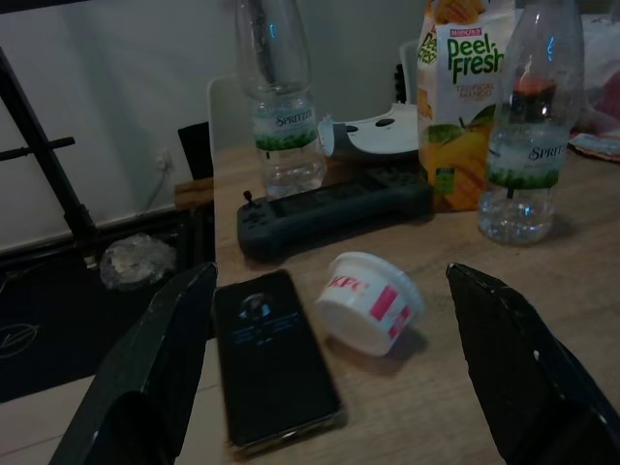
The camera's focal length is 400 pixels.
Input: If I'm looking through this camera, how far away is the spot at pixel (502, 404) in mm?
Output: 80
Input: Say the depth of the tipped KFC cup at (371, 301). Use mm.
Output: 238
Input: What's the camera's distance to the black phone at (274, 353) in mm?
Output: 267
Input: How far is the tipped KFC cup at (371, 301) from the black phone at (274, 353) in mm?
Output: 80
